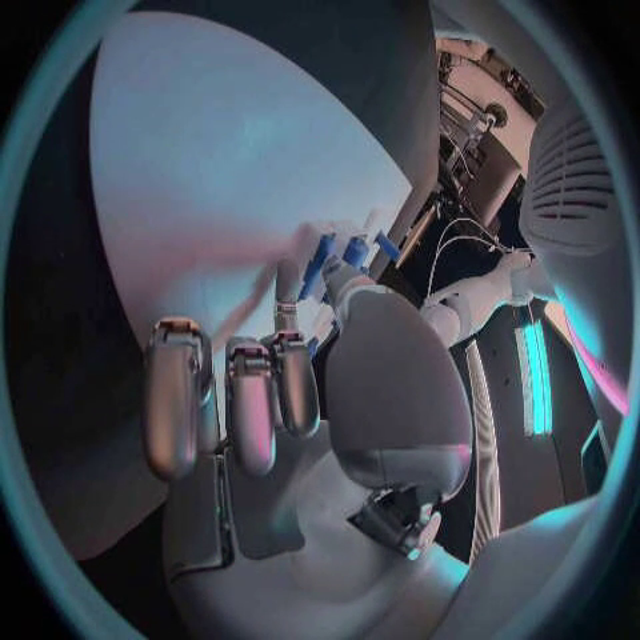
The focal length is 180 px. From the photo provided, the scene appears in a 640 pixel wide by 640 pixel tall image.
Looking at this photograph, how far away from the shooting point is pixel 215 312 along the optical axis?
10.0 cm

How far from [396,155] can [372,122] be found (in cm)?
8.0

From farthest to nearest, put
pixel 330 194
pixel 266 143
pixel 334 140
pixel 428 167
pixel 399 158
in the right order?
pixel 428 167, pixel 399 158, pixel 330 194, pixel 334 140, pixel 266 143

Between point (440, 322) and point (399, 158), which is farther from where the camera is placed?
point (440, 322)

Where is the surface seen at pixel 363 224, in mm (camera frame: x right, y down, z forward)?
(56, -89, 195)

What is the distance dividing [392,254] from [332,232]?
0.485 ft

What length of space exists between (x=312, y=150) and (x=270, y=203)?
33 mm

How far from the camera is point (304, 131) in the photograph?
0.225 feet

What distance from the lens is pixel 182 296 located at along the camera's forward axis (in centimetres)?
7.3

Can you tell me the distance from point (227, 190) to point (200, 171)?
1.4 cm

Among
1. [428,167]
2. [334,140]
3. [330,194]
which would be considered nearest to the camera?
[334,140]

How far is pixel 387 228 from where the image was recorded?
291 mm

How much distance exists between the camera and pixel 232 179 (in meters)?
0.060

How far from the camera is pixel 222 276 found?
8.9 cm

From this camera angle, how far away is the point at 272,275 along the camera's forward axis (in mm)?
125

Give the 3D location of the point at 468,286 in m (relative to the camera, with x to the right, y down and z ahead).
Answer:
(0.373, -0.065, 0.340)

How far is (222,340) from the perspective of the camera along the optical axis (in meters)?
0.121

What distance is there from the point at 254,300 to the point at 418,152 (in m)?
0.276

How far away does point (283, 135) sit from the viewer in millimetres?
63

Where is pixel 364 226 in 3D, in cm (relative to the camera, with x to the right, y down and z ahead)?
(5.9, -8.9, 19.9)

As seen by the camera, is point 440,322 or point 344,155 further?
point 440,322

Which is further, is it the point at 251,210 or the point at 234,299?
the point at 234,299

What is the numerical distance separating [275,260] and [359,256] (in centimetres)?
7.3
